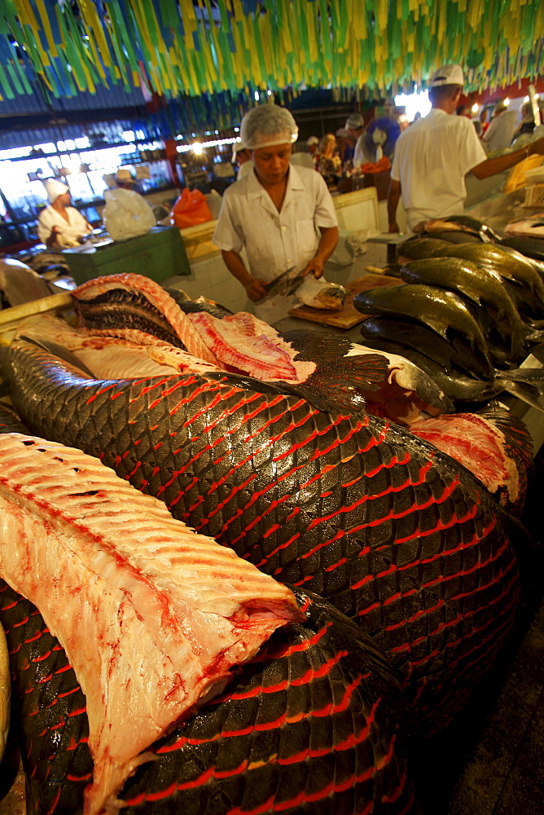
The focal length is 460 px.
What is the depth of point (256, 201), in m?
2.202
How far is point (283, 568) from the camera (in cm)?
84.5
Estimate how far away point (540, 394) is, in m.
1.353
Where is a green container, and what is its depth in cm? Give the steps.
Pixel: (133, 257)
Edges: (68, 264), (185, 251)
Size in pixels = √((185 - 68)² + (264 - 251)²) = 118 px
True size ≈ 59.0 cm
Distance = focal length × true size / size in pixels = 460 × 59.0 / 118 = 230.0 cm
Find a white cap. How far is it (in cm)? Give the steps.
Pixel: (268, 127)
Edges: (240, 130), (296, 124)
Size in pixels = √((296 - 240)² + (130 - 124)²) = 56 px
True size ≈ 23.9 cm
Distance = focal length × true size / size in pixels = 460 × 23.9 / 56 = 196.3 cm
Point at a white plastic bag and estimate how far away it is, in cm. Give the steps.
Pixel: (126, 214)
Edges: (104, 193), (146, 233)
Size in pixels = √((146 - 104)² + (233 - 193)²) = 58 px
True size ≈ 29.3 cm
Distance = focal length × true size / size in pixels = 460 × 29.3 / 58 = 232.4 cm
